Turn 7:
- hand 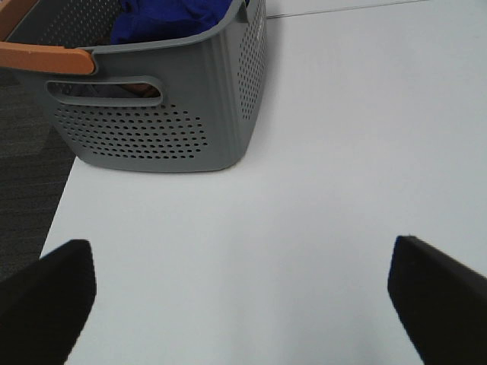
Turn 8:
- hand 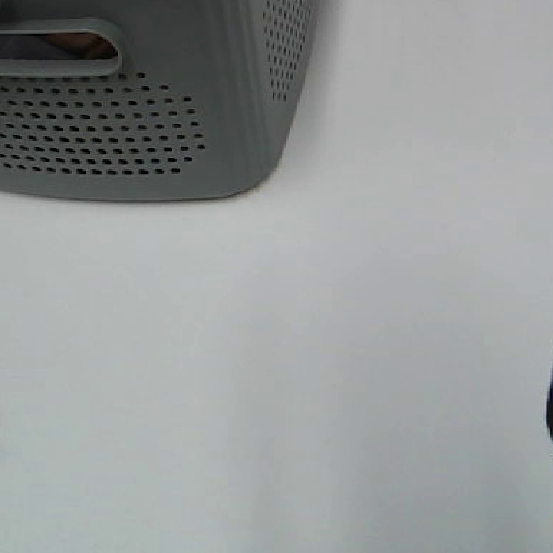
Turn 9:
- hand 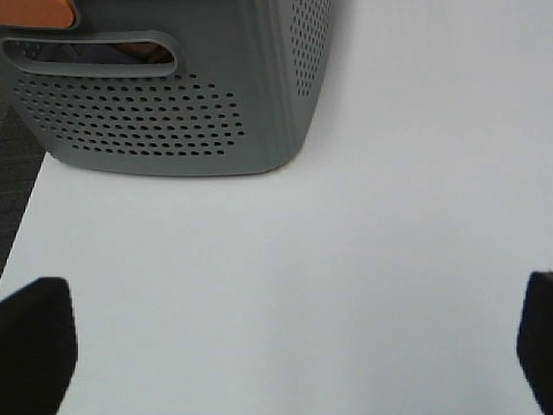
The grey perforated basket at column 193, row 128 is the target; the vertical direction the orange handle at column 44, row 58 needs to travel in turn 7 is down.
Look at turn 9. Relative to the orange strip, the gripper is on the right.
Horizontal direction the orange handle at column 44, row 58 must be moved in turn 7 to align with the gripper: right.
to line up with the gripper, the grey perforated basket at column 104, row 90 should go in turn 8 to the right.
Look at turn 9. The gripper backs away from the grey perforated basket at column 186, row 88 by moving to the right.
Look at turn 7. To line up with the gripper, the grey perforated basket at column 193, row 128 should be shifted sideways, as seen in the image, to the right.
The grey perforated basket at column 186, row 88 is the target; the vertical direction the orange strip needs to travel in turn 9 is down.
